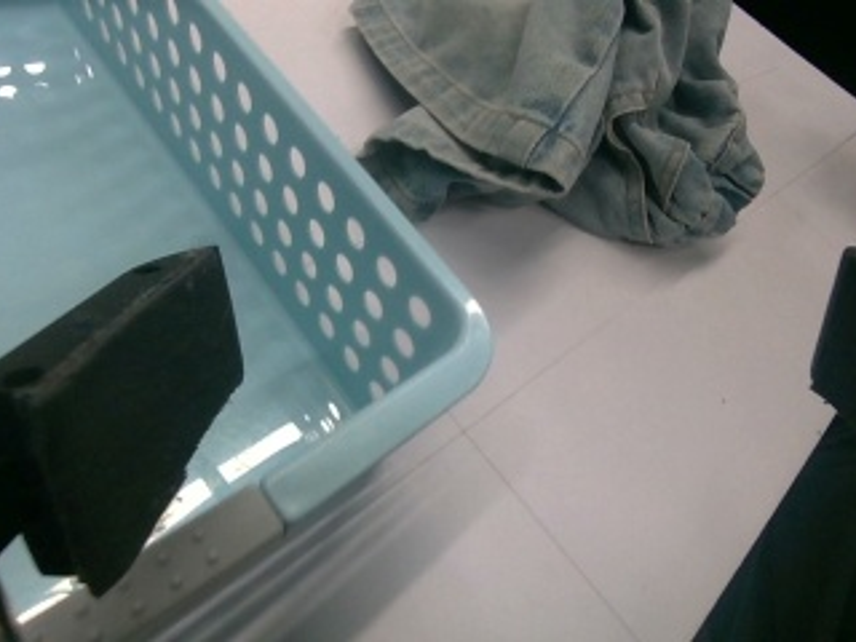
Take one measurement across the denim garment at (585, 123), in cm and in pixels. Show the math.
Physical size ≈ 17.1 cm
Endpoints: (391, 123), (744, 123)
Apparent size = 744 − 391 = 353 px
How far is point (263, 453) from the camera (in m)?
0.187
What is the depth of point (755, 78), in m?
0.500
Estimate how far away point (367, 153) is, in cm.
25.9
